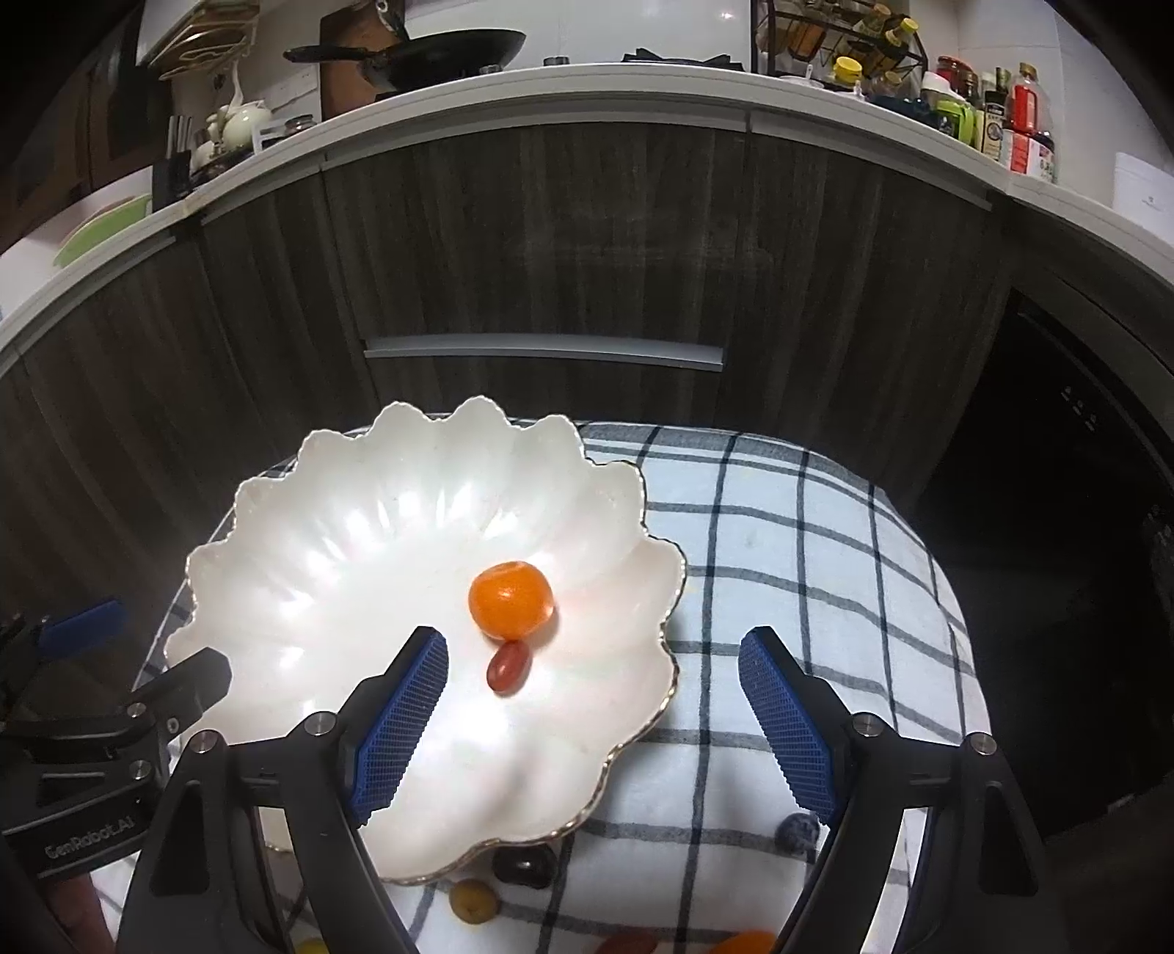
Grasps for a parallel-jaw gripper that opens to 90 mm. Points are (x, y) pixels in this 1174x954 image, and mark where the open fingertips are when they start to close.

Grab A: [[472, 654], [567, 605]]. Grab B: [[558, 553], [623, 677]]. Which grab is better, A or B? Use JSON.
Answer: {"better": "A", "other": "misses"}

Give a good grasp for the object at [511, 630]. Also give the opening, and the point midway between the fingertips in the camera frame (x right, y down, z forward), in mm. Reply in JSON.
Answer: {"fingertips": [[440, 635], [592, 603]], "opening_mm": 87, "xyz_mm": [-42, 62, 240]}

